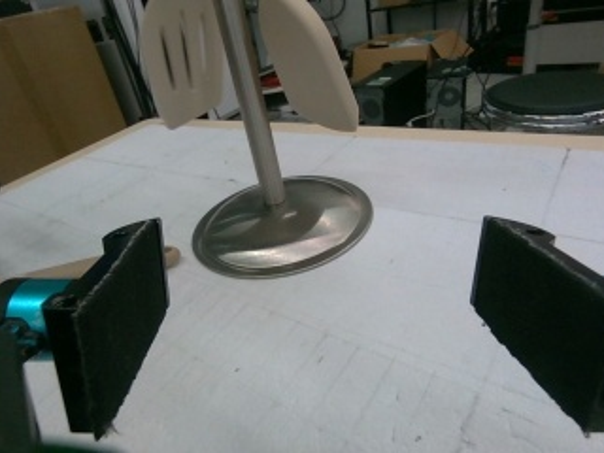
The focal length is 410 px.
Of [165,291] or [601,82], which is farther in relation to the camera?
[601,82]

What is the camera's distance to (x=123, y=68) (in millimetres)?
1981

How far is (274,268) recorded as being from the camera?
0.915 ft

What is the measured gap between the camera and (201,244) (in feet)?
1.051

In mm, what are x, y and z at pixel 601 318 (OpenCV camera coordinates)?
(46, 14, 66)

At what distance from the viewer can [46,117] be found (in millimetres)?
1800

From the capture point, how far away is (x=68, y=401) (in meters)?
0.066

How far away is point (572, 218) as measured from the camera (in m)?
0.278

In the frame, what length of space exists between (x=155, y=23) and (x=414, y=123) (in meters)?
1.641

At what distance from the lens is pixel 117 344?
0.246ft

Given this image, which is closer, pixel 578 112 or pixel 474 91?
pixel 578 112

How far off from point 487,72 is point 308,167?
271.6 cm

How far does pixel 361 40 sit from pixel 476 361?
343.6cm

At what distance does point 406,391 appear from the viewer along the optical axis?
0.626 feet

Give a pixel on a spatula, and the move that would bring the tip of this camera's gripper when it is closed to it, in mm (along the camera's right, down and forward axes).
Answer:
(312, 57), offset (4, -107, 132)

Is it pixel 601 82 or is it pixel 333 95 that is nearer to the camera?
pixel 333 95

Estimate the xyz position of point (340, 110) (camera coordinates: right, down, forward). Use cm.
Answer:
(2.4, -7.2, 25.6)

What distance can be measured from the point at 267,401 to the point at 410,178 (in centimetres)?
23.3

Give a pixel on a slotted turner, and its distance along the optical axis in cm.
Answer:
[182,50], 25.9 cm
